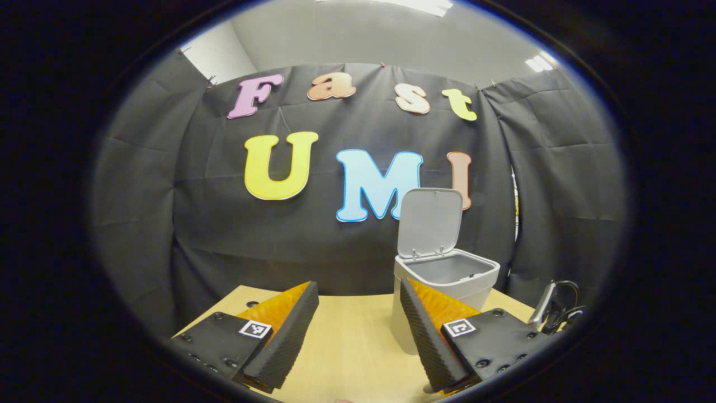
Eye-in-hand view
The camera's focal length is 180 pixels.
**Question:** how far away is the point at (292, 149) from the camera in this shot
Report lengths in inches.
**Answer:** approx. 27.1 inches

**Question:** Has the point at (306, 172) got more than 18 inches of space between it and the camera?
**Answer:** yes

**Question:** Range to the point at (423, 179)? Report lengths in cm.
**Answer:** approx. 71.9 centimetres

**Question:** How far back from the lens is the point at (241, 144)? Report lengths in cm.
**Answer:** approx. 65.6 centimetres

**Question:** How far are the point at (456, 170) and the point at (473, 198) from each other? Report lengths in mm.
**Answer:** approx. 182 millimetres

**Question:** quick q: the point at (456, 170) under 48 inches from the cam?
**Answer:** yes

